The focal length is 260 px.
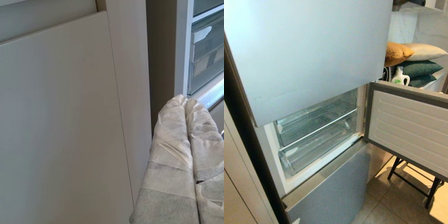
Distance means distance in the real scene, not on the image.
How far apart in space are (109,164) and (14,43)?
25.2 centimetres

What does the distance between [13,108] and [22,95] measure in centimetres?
1.6

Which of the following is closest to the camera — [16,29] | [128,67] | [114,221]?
[16,29]

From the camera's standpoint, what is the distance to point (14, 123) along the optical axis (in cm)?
30.5

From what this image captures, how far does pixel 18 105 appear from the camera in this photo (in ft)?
0.984

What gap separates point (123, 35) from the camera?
35.6cm

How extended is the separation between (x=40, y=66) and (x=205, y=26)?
323mm

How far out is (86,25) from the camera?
0.314 meters

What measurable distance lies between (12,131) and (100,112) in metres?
0.121

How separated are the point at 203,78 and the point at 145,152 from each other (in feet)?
0.662

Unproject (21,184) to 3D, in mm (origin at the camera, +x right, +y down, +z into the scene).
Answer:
(-107, 88, 346)

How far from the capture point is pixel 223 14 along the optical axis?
1.669 feet

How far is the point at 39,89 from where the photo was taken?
12.15 inches

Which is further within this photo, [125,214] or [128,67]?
[125,214]

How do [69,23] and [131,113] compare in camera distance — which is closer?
[69,23]

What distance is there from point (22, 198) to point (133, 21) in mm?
267

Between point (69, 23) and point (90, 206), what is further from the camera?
point (90, 206)

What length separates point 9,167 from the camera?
1.062ft

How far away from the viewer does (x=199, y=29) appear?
46.4cm

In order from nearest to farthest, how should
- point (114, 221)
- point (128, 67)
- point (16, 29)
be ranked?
1. point (16, 29)
2. point (128, 67)
3. point (114, 221)

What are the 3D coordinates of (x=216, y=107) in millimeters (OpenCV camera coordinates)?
(243, -12, 594)

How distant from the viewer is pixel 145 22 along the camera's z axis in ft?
1.227

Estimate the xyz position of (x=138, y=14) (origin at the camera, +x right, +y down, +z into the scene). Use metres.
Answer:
(0.036, -0.130, 0.359)
